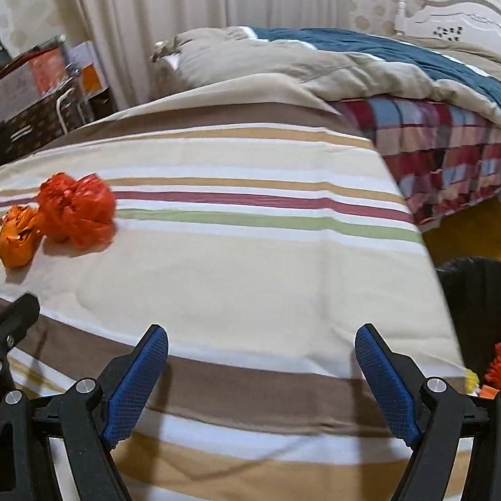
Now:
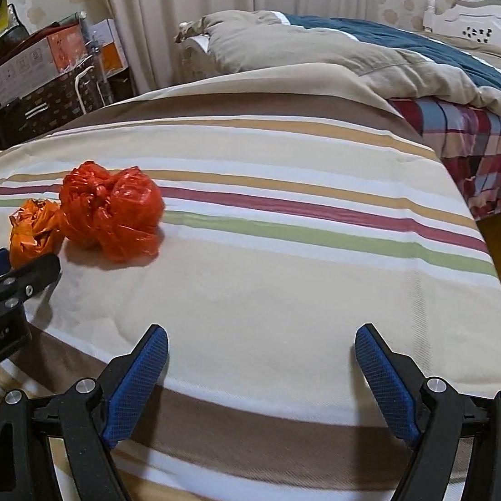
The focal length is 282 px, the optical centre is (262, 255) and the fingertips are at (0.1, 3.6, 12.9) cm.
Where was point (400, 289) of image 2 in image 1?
[309, 256]
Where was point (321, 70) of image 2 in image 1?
[263, 80]
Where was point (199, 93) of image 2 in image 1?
[156, 111]
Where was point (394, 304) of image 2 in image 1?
[303, 268]
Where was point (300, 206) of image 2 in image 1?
[230, 197]
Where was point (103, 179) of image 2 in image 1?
[70, 184]
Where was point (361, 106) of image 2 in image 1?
[301, 108]
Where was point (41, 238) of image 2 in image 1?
[23, 235]
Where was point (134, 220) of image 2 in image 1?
[92, 214]
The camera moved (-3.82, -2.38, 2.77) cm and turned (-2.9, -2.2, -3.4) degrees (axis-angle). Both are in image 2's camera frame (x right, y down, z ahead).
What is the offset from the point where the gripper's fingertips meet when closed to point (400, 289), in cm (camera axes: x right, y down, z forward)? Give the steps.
In image 1: (309, 256)
Lens distortion: too large to triangulate
Depth: about 13.3 cm
Right of the camera: about 7.2 cm
Down from the camera: about 1.8 cm
Offset = (right, down, depth) - fingertips = (7.2, 1.8, 13.3) - (0.1, 3.6, 12.9) = (7.1, -1.8, 0.4) cm
Would the fingertips close on that exact spot? no
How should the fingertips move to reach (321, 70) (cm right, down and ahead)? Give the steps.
In image 1: (263, 80)
Lens distortion: too large to triangulate
Depth: about 24.2 cm
Right of the camera: about 6.2 cm
Down from the camera: about -19.3 cm
Offset = (right, down, depth) - fingertips = (6.2, -19.3, 24.2) - (0.1, 3.6, 12.9) = (6.1, -22.9, 11.3) cm
Would the fingertips close on that exact spot? no
